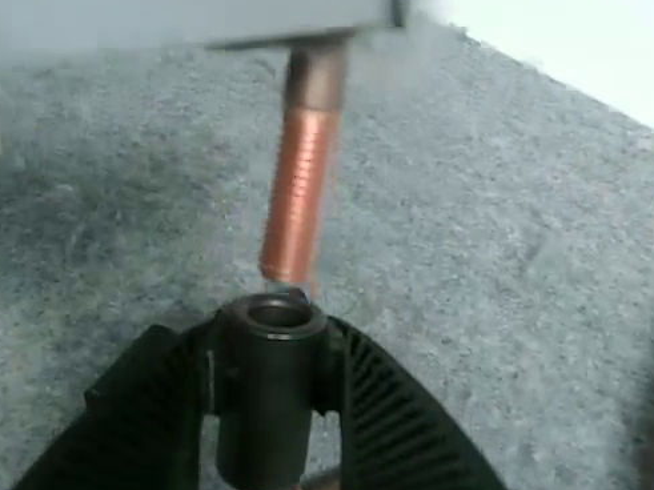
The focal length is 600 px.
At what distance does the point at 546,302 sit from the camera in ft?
0.919

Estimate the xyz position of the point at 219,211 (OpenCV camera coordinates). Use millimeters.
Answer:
(-50, -16, 277)

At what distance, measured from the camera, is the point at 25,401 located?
198 mm

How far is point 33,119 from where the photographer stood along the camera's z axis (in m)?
0.294

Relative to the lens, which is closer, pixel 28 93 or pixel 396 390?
pixel 396 390

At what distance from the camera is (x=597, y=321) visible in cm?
27.8

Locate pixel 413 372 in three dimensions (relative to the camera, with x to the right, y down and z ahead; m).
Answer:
(0.034, 0.049, 0.238)

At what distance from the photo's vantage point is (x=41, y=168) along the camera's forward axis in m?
0.272

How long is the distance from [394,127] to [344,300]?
0.141 m

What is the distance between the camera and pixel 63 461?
81 millimetres

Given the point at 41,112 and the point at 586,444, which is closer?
the point at 586,444

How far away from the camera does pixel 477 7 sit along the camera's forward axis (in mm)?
453

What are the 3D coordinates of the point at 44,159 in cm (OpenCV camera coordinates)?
(-13.3, -4.0, 27.7)

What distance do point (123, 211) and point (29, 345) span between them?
7.5 centimetres

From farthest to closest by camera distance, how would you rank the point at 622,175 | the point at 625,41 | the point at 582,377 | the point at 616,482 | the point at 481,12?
the point at 481,12 → the point at 625,41 → the point at 622,175 → the point at 582,377 → the point at 616,482

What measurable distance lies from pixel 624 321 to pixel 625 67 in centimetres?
21.3

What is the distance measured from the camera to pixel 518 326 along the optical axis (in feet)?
0.874

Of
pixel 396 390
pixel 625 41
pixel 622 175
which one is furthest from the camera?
pixel 625 41

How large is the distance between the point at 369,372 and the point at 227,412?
30mm

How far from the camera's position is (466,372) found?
24.4 centimetres

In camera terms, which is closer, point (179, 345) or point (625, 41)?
point (179, 345)

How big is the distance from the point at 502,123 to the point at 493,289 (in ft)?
0.482

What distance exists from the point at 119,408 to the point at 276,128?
25.3 cm
